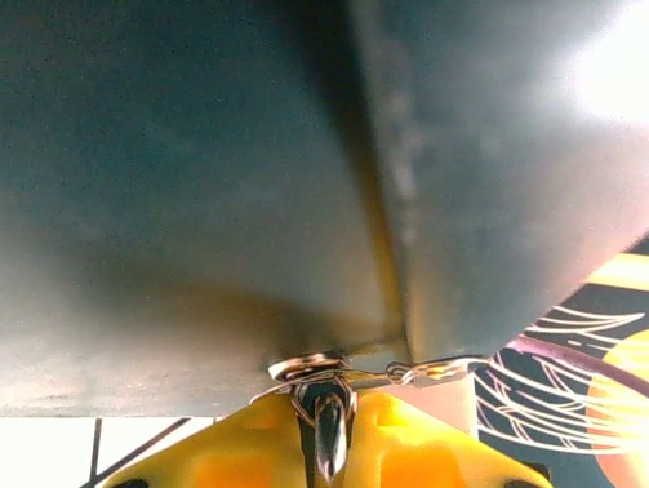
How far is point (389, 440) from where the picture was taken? Its depth is about 2.9in.
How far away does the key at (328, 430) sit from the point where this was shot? Looks like 3.1in.
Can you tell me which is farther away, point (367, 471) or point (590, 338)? Point (590, 338) is more distant.
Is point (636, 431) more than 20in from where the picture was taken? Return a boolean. true
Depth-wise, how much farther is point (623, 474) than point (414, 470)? My estimate is 22.1in.
